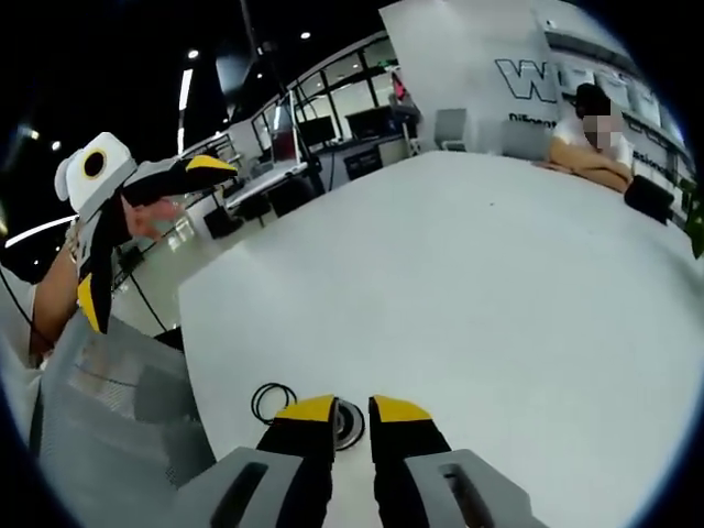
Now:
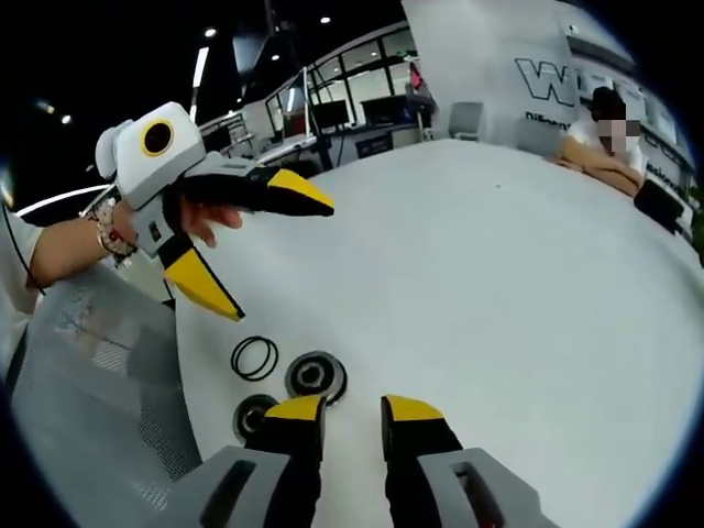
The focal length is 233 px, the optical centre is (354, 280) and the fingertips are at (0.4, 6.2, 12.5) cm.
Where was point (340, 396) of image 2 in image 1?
[359, 438]
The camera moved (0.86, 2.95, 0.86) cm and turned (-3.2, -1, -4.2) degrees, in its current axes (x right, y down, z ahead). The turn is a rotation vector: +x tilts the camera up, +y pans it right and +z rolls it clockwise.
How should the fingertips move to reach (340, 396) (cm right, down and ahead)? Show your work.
Match in image 1: (359, 438)
Lens distortion: too large to triangulate
Depth by eye ~ 14.1 cm
Right of the camera ~ -0.9 cm
Down from the camera ~ 7.7 cm
Offset = (right, down, depth) - fingertips = (-0.9, 7.7, 14.1) - (0.4, 6.2, 12.5) = (-1.3, 1.5, 1.6) cm
Between the fingers? no
